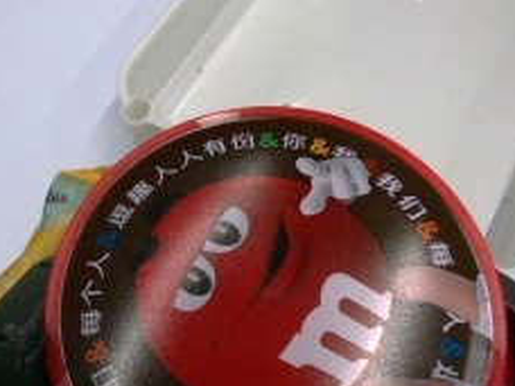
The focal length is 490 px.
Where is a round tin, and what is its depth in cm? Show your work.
Position in the image: (276, 308)
Edge pixels: (46, 313), (502, 313)
Size in pixels = 502 - 46 = 456 px
Physical size ≈ 6.5 cm
Distance = focal length * physical size / size in pixels = 490 * 6.5 / 456 = 7.0 cm
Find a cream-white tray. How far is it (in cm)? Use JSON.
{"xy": [479, 66], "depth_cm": 26.4}
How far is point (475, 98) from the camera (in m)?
0.258
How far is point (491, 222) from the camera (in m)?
0.233
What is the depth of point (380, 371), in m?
0.068
